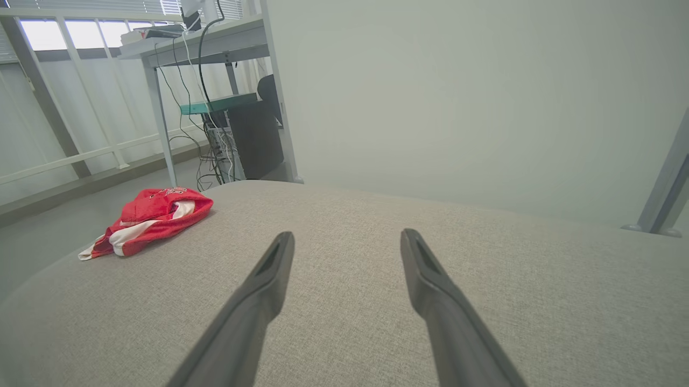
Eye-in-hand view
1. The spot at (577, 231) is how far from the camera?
Approximately 13.3 in.
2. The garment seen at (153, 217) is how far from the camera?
Approximately 16.4 in.
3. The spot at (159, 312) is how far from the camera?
Approximately 11.1 in.
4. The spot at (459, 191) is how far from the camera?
Approximately 28.5 in.
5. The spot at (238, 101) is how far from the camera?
Approximately 60.4 in.
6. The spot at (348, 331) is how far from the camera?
Approximately 9.1 in.
